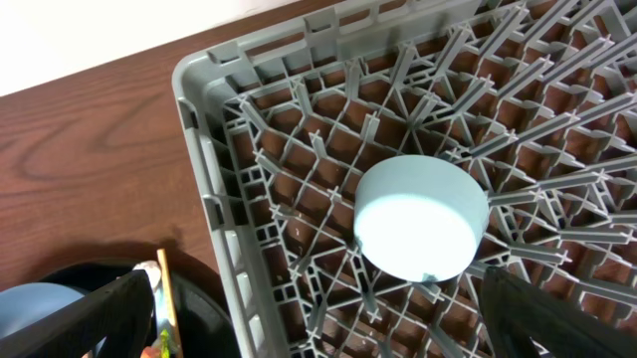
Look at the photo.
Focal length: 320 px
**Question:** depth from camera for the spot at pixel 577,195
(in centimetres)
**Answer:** 33.2 centimetres

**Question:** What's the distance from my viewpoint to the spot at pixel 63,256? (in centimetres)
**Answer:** 38.9 centimetres

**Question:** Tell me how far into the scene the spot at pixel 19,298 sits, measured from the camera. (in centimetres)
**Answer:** 34.2 centimetres

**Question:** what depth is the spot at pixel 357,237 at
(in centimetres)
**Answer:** 28.6 centimetres

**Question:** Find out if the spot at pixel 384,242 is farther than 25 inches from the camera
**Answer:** nope

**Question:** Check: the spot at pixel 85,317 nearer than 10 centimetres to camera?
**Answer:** yep

